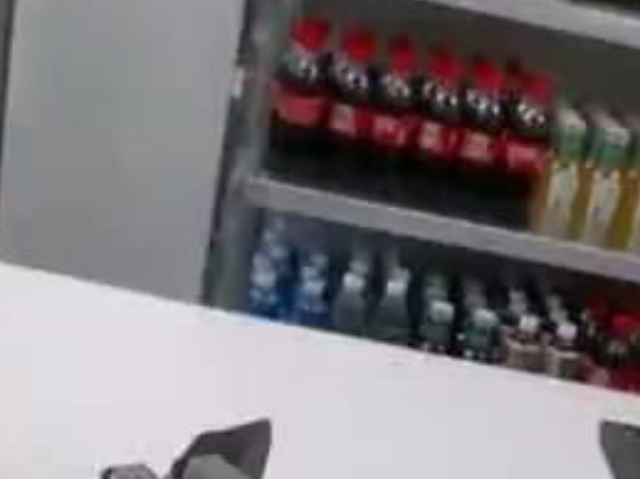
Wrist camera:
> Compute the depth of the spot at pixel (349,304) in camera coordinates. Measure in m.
1.30
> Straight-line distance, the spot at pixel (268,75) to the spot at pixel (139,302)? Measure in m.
0.76
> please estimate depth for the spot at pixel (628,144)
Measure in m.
1.27
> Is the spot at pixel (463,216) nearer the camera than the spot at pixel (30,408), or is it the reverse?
spot at pixel (30,408)
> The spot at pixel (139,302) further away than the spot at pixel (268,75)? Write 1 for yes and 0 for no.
0
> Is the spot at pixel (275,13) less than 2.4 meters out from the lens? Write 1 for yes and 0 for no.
1
